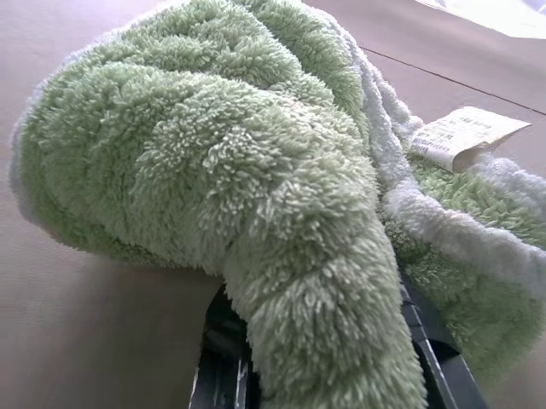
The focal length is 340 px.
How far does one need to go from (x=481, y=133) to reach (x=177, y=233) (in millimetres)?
105

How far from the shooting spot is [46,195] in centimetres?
6.8

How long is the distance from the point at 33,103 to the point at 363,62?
0.08m

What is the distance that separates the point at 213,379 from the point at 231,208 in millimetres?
31

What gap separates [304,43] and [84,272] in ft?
0.30

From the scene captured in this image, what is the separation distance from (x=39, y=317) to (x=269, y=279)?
3.04 inches

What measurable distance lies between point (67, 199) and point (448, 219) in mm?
82

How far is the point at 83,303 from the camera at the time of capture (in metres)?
0.10

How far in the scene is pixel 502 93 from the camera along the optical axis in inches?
10.69

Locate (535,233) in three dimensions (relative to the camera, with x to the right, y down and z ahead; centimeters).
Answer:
(6.4, 0.7, 8.0)

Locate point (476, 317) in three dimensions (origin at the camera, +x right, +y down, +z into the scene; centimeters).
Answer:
(5.0, 2.8, 8.1)

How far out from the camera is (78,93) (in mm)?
62

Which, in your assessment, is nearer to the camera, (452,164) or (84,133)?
(84,133)

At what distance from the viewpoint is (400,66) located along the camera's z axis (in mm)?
261

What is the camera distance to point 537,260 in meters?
0.07

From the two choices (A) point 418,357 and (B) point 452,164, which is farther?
(B) point 452,164

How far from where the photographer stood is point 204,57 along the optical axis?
0.07 meters

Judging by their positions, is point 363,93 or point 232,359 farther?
point 363,93

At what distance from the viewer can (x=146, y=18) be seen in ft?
0.26

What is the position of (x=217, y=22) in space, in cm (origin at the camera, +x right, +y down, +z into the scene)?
(-1.2, -4.2, 7.7)

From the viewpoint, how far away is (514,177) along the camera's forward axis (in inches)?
3.46
